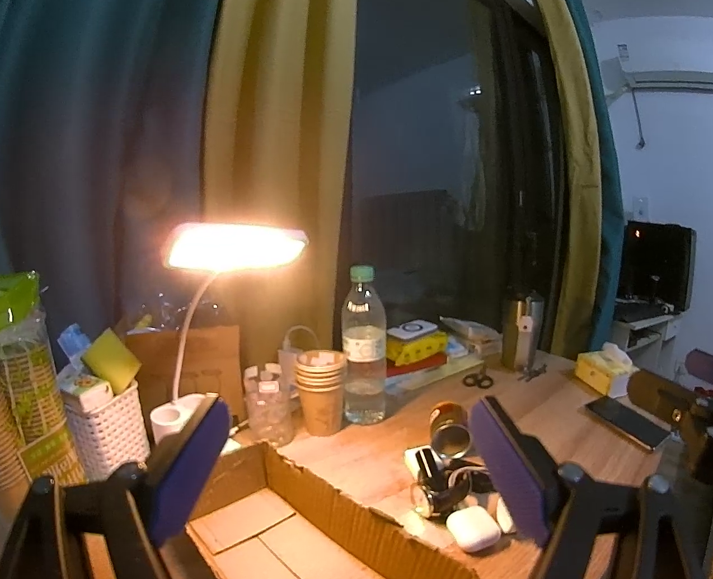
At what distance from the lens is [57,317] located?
0.384 metres

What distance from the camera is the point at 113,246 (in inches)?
16.83

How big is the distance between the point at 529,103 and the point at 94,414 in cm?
157.4

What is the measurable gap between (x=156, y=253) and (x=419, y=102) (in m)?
0.828

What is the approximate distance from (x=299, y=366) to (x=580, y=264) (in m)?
1.146

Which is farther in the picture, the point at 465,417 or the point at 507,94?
the point at 507,94

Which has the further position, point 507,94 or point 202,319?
point 507,94

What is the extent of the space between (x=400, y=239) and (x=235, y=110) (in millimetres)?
534

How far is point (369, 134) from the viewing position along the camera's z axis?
775mm

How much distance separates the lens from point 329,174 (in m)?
0.575

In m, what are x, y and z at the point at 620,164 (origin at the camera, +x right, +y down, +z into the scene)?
(1.600, -0.783, 1.522)

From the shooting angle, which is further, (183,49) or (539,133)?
(539,133)

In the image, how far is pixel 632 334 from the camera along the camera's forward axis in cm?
101.9

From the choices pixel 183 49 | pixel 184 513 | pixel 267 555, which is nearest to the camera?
pixel 184 513

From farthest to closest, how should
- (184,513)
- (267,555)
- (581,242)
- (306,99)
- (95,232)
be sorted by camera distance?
1. (581,242)
2. (306,99)
3. (95,232)
4. (267,555)
5. (184,513)

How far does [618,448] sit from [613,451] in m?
0.012

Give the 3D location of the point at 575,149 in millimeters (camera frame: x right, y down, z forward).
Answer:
(851, -557, 1055)

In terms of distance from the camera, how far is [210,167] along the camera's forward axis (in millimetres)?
456

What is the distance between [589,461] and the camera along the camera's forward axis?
0.341m

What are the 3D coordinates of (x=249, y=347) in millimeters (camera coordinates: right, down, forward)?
(-191, 102, 587)

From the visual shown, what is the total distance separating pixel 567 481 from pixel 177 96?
0.556 meters

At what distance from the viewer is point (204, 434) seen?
0.290 ft

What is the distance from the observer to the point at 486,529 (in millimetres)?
245
